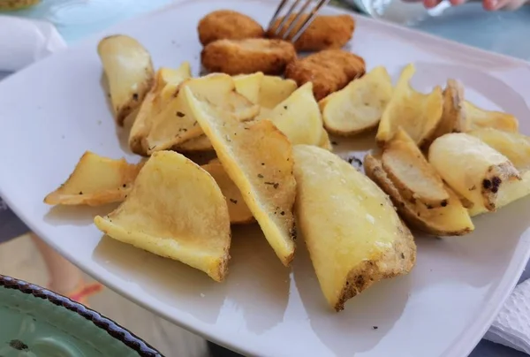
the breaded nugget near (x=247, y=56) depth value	45.3 cm
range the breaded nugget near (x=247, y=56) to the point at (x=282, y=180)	14.7 cm
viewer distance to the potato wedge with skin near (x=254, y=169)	32.7 cm
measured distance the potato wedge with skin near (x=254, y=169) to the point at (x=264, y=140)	1.4 cm
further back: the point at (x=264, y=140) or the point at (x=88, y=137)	the point at (x=88, y=137)
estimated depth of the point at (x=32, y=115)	39.6 cm
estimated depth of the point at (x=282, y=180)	32.4 cm
